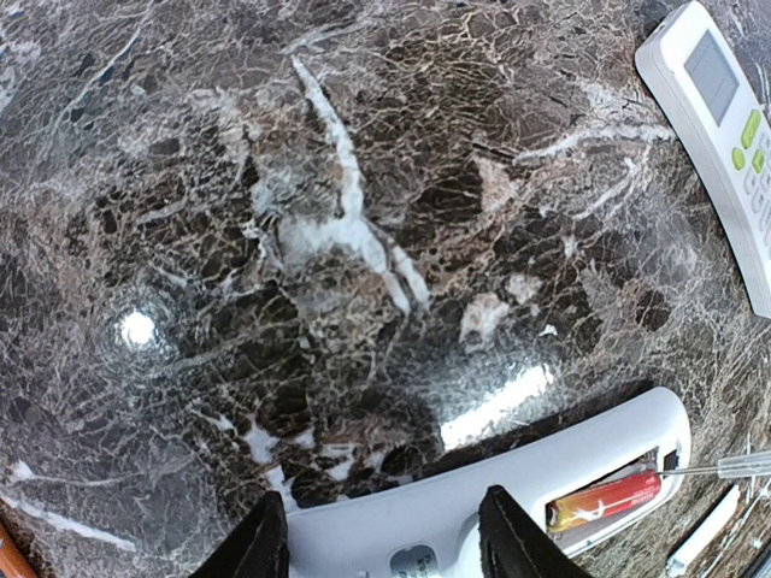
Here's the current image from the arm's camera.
If someone slid the orange battery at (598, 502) over to the remote, would it travel up or down in the frame?
A) up B) down
A)
Is 4.4 cm of forward travel enough to carry the fingertips beyond the point where they line up with the remote?
A) No B) Yes
A)
Should the gripper move to the right or to the left in order to pull away from the orange battery?
A) left B) right
A)
left or right: which way should the remote move to be centred horizontally in the shot?
A) left B) right
A)
